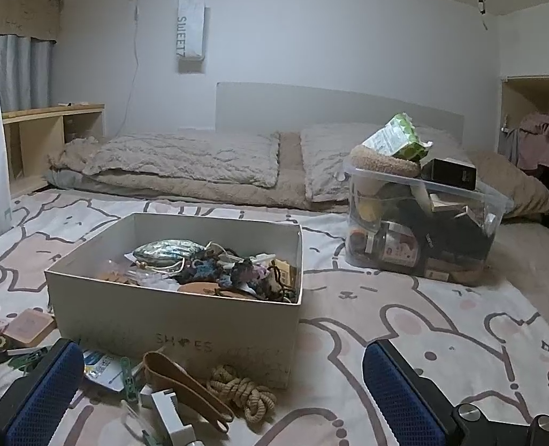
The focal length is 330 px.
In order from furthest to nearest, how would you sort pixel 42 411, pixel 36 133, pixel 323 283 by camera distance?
pixel 36 133 > pixel 323 283 > pixel 42 411

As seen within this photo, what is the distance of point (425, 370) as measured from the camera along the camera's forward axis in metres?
0.38

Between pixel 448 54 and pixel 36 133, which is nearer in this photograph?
pixel 36 133

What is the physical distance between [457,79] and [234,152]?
3.742ft

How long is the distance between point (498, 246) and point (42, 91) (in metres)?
1.99

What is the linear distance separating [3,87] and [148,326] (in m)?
1.39

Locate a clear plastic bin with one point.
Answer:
(425, 221)

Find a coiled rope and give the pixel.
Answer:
[243, 390]

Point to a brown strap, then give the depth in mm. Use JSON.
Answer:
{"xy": [187, 384], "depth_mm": 268}

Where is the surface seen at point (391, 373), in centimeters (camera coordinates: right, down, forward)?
(3.8, 4.5, 9.0)

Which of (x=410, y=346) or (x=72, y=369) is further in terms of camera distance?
(x=410, y=346)

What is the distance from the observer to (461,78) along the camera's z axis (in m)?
1.30

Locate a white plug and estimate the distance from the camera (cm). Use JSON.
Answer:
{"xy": [176, 419], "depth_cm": 23.8}

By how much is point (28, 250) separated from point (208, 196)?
1.904 feet

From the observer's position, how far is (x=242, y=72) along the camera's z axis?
134.2cm

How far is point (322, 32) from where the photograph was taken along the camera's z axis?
1271mm

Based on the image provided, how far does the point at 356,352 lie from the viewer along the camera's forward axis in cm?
41.7

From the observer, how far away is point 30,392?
0.203 ft

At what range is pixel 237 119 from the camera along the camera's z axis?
1.41 m

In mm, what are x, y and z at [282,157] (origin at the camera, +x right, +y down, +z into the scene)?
(35, -252, 1259)

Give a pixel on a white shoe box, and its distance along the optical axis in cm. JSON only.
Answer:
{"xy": [168, 317], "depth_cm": 32.4}

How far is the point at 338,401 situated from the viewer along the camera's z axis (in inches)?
12.92
